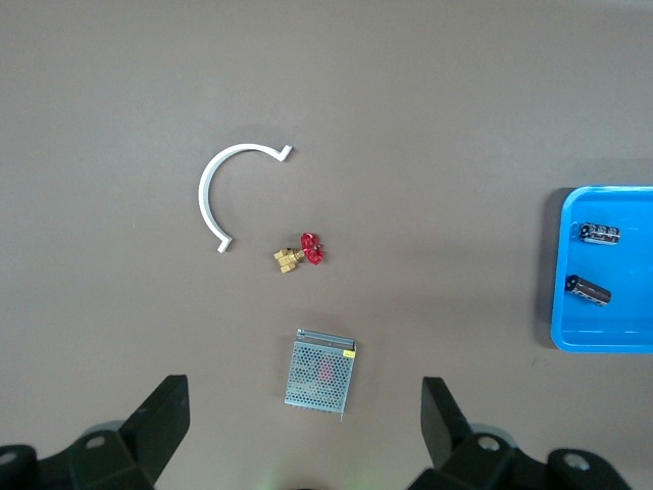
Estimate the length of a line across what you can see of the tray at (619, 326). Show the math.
Real span ≈ 26.1 cm
Edges: (601, 187), (601, 351)
Span in the image = 351 - 187 = 164 px
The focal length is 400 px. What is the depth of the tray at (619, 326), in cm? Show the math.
Depth = focal length · real span / span in the image = 400 · 26.1 / 164 = 63.7 cm
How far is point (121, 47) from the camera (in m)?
0.606
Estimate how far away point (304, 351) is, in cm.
63.4
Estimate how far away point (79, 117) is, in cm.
62.4
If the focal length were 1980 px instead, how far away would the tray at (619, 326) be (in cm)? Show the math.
Depth = focal length · real span / span in the image = 1980 · 26.1 / 164 = 315.1 cm
